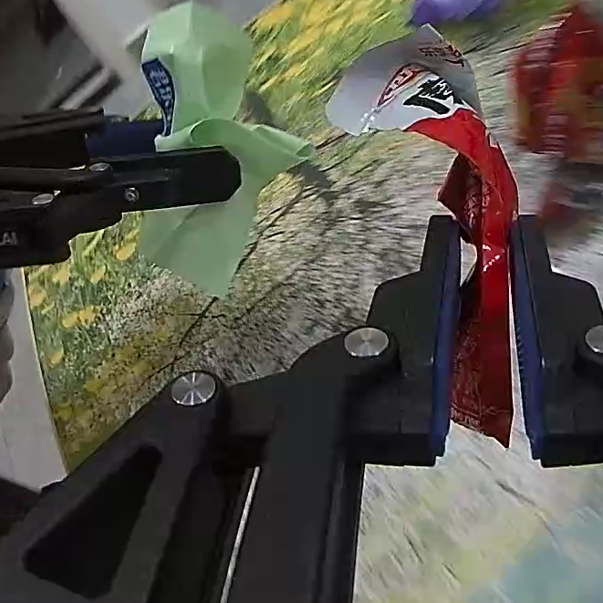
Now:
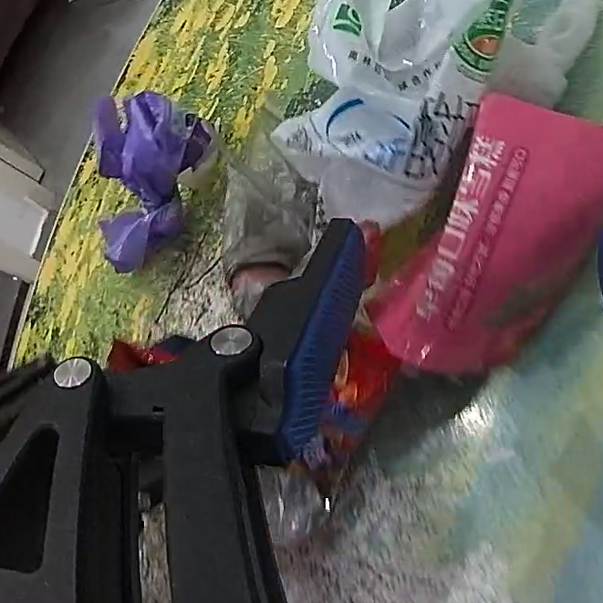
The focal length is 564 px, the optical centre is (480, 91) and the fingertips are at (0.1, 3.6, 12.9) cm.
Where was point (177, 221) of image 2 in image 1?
[496, 9]
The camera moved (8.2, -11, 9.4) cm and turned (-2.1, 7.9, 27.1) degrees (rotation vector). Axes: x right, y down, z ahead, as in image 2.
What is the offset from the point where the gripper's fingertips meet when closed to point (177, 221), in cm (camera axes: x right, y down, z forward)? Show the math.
Match in image 1: (496, 9)
Lens distortion: too large to triangulate
Depth ≈ 22.8 cm
Right of the camera ≈ -14.0 cm
Down from the camera ≈ 6.0 cm
From the fingertips = (right, down, depth) - fingertips = (-14.0, 6.0, 22.8) - (0.1, 3.6, 12.9) = (-14.1, 2.4, 9.9) cm
Between the fingers? no
